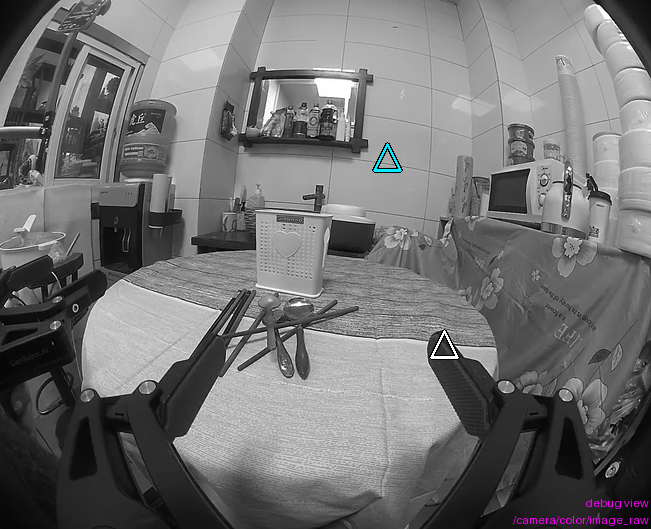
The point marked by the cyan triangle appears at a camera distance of 136.2 cm.
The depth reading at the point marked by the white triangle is 9.4 cm.
